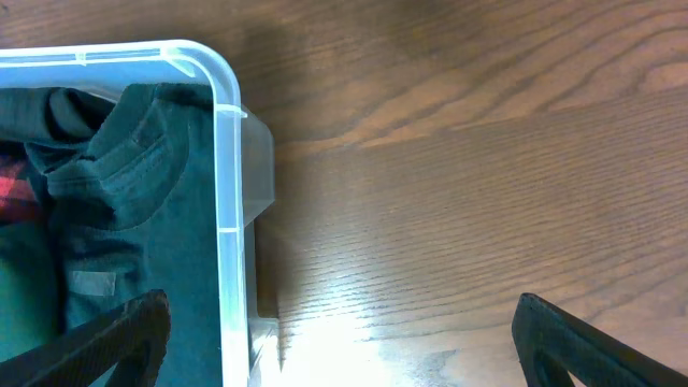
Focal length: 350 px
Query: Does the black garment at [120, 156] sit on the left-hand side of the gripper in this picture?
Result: yes
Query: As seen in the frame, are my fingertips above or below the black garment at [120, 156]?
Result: Below.
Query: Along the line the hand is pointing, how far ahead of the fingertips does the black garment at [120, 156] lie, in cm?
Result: Roughly 10 cm.
